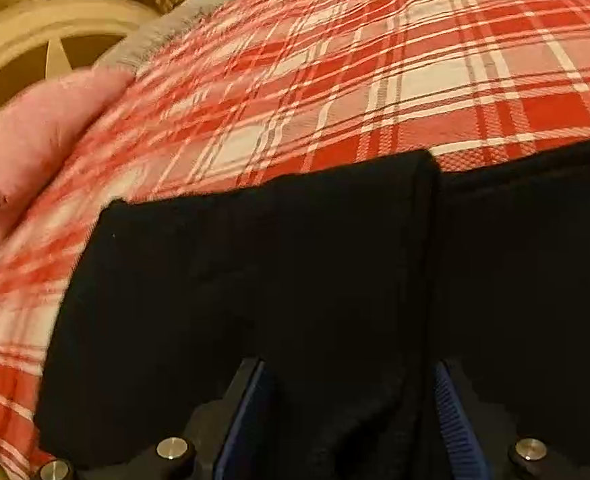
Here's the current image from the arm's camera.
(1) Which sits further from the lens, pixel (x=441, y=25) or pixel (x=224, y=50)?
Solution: pixel (x=224, y=50)
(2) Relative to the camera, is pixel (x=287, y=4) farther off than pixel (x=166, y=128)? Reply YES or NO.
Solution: YES
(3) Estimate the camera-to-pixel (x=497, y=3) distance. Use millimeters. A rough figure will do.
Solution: about 296 mm
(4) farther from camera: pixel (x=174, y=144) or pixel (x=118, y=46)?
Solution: pixel (x=118, y=46)
